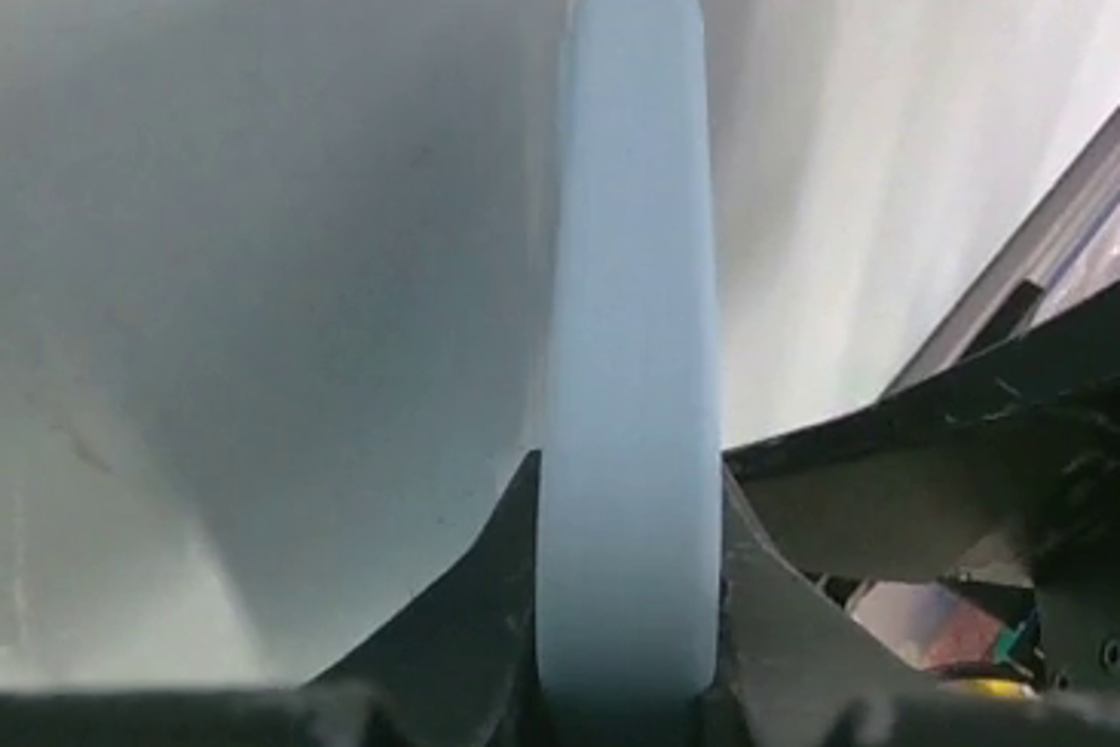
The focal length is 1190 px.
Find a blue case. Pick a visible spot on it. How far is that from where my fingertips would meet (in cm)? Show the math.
Where the fingertips would meet: pixel (621, 468), depth ≈ 14.9 cm
Blue case: pixel (631, 295), depth ≈ 9.2 cm
Forward = object depth - fingertip depth = 9.2 - 14.9 = -5.7 cm
Right of the fingertips ≈ 0.2 cm
Down from the fingertips ≈ -2.0 cm
Total distance = √(forward² + right² + down²) = √((-5.7)² + 0.2² + (-2.0)²) = 6.0 cm
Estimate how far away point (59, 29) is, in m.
0.088
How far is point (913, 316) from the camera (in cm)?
38.5
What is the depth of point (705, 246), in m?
0.096
